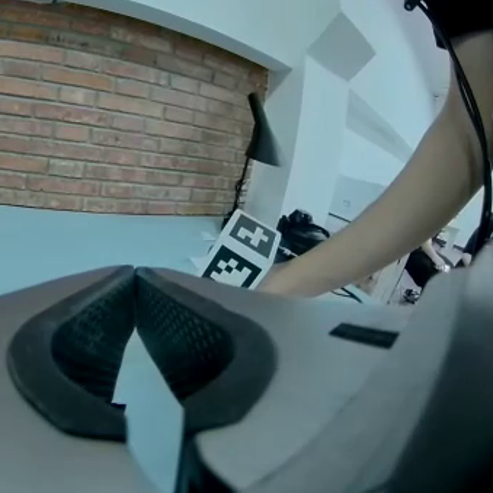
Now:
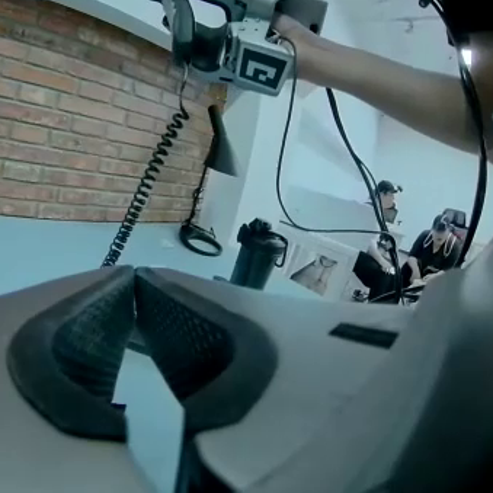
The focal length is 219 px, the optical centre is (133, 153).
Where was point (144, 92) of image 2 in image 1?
[181, 84]
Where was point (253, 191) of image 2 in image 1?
[299, 182]
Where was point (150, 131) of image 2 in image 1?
[189, 123]
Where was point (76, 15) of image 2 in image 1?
[107, 15]
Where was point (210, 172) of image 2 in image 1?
[252, 163]
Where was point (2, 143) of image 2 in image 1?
[47, 142]
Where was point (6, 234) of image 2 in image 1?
[53, 227]
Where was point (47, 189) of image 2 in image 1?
[90, 184]
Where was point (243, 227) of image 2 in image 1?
[282, 219]
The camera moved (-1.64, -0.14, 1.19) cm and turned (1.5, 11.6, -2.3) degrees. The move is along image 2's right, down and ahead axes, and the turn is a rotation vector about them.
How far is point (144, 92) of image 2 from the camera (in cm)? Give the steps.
In image 1: (181, 84)
Lens distortion: small
Without the rotation = (181, 84) rotated by (-1.5, -11.6, 2.3) degrees = (138, 93)
Disparity in x = 138 − 144 = -6 px, too small to triangulate
Depth ≈ 79.2 cm
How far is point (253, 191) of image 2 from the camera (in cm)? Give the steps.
In image 1: (299, 182)
Lens distortion: too large to triangulate
Depth ≈ 87.8 cm
